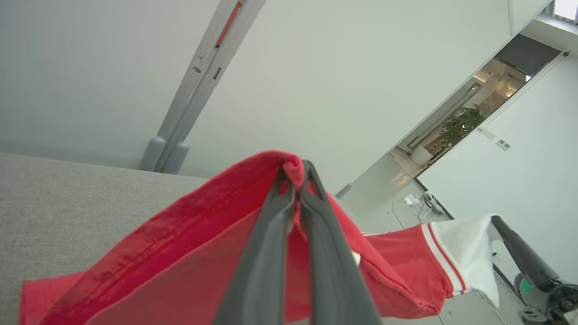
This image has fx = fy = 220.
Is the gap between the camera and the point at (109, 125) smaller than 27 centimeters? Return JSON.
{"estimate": false}
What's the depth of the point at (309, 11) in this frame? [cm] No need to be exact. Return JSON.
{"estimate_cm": 53}
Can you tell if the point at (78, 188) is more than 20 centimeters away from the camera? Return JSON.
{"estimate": true}
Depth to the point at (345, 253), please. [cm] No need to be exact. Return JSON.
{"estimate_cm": 6}
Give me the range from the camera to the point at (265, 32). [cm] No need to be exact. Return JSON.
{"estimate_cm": 52}
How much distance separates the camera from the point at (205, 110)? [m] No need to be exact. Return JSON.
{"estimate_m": 0.61}
